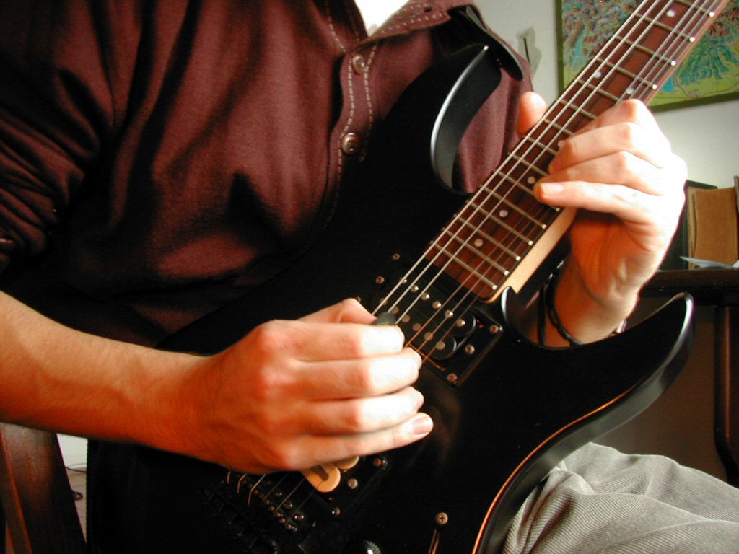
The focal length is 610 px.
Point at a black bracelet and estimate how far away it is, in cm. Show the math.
Pixel: (553, 311)
Edges: (549, 275), (571, 345)
Span in pixels = √((571 − 549)² + (345 − 275)²) = 73 px
Real span ≈ 5.3 cm
Depth = focal length × real span ÷ span in pixels = 610 × 5.3 ÷ 73 = 44.3 cm
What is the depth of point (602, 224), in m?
0.395
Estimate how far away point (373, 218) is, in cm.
39.5
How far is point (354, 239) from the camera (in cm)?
39.3
